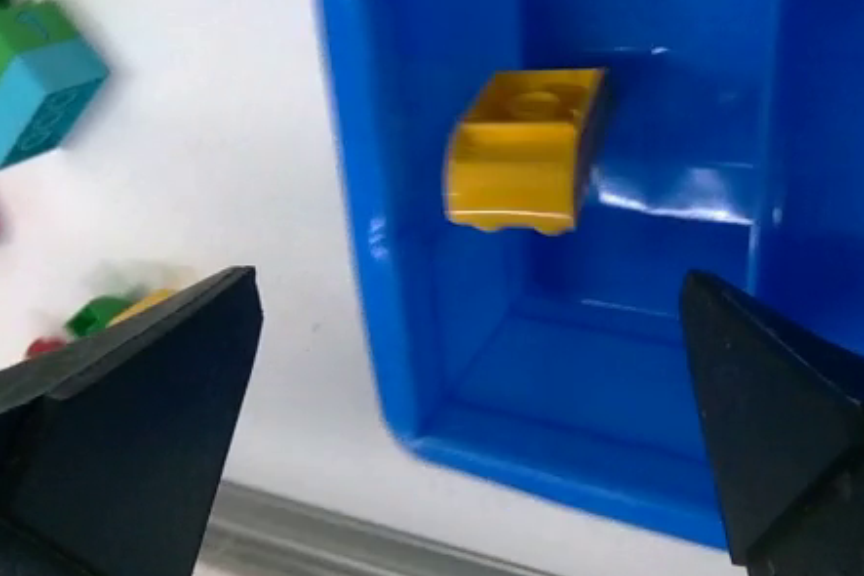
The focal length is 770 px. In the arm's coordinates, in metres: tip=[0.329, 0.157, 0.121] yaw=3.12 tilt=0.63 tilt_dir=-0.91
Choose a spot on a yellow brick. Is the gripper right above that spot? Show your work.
Yellow brick: at (525, 149)
Going straight down, the gripper lands at: (539, 215)
Offset right in the image ≈ -0.005 m
Offset up in the image ≈ 0.014 m
Image right, in the arm's axes = (cos(yaw), sin(yaw)) = (cos(3.12), sin(3.12)) = (-1.000, 0.022)
Image up, in the arm's axes = (-sin(yaw), cos(yaw)) = (-0.022, -1.000)
Move = offset right · image right + offset up · image up = -0.005 · (-1.000, 0.022) + 0.014 · (-0.022, -1.000) = (0.005, -0.014) m
Target = tip + move = (0.329, 0.157) + (0.005, -0.014) = (0.334, 0.143) m
Distance to move = √(0.005² + (-0.014)²) = 0.015 m
Lined up (within 0.02 m)? 0.015 < 0.02, so yes
